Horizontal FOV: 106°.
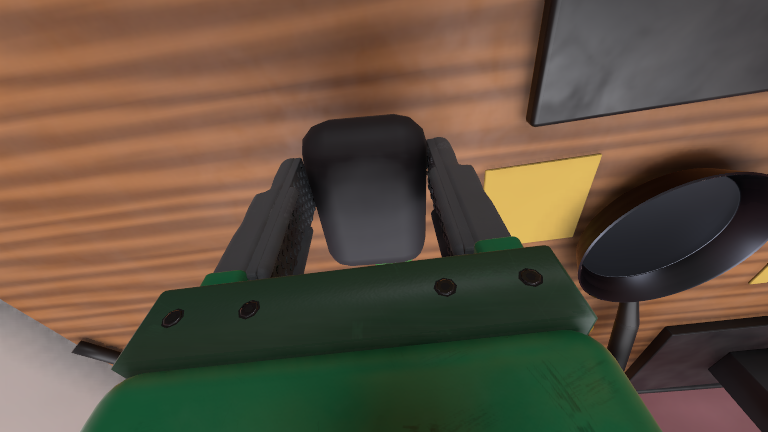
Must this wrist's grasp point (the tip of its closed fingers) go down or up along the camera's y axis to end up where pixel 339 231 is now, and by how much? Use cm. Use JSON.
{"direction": "down", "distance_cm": 3.1}

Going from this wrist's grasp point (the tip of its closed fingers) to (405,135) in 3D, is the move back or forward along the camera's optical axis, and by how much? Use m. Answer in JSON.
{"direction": "back", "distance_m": 0.026}

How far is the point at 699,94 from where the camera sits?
187mm

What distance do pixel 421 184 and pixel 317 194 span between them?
51mm

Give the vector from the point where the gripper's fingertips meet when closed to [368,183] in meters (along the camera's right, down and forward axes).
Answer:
(0.001, 0.008, -0.018)

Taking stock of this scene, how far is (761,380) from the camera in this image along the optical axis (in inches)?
15.53

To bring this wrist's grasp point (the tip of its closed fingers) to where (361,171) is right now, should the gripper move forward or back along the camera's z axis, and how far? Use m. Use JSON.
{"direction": "back", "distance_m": 0.022}

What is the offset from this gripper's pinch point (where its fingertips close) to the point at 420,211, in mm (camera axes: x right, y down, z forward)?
(27, 20, 0)

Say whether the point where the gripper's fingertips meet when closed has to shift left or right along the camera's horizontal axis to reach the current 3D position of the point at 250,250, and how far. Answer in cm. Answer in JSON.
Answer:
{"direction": "left", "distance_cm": 3.5}

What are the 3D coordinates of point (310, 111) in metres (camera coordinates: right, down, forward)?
(-0.050, -0.072, 0.199)

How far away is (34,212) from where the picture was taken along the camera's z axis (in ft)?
0.802

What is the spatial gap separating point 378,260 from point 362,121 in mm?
79

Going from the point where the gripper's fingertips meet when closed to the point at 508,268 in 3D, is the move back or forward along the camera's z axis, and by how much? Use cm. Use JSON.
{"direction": "back", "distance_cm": 8.8}

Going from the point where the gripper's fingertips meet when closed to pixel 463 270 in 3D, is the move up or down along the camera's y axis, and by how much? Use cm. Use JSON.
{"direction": "down", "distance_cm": 3.5}

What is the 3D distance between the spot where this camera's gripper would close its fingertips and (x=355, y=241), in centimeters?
3.8

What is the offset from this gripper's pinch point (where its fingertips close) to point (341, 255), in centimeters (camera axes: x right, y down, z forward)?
(-1.6, 4.5, 1.4)

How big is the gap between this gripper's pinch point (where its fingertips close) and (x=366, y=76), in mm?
75

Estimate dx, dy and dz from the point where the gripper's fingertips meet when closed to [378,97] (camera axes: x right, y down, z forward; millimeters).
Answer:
(5, -57, 43)

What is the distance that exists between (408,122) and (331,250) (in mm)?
84

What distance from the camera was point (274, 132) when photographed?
8.17 inches
